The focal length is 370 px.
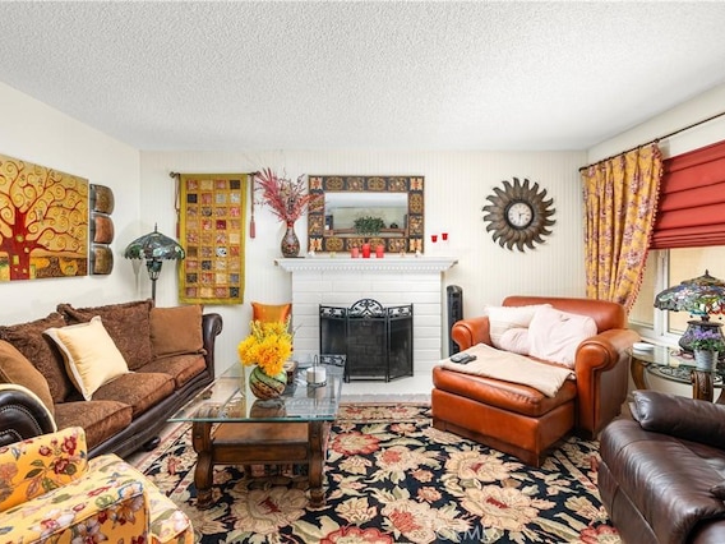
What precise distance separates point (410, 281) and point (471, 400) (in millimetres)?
1609

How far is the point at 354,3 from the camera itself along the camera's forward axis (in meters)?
1.68

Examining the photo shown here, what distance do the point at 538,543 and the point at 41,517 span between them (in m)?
1.82

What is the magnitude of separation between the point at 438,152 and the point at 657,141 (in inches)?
73.8

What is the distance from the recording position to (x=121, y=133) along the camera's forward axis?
346 centimetres

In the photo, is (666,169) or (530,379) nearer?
(530,379)

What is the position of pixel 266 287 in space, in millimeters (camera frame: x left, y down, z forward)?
(1045, 174, 4016)

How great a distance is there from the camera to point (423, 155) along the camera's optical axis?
13.0 feet

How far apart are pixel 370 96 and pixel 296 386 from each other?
2.04 meters

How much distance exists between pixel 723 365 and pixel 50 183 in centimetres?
465

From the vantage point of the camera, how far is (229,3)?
169cm

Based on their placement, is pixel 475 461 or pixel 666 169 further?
pixel 666 169

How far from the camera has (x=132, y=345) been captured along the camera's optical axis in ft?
9.39

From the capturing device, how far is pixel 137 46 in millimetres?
2032

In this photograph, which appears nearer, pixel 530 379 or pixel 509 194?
pixel 530 379

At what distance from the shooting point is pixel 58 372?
219cm

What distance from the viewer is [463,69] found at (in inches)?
87.9

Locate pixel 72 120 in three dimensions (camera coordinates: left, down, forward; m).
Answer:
(2.41, -1.26, 3.09)

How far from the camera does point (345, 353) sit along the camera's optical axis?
3.76 meters

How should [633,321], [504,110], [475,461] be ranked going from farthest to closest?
[633,321] → [504,110] → [475,461]

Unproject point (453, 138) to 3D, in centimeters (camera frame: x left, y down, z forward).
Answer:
(-88, -128, 352)

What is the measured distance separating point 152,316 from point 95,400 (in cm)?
106

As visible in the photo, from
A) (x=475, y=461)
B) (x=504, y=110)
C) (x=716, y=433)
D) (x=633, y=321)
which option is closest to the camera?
(x=716, y=433)
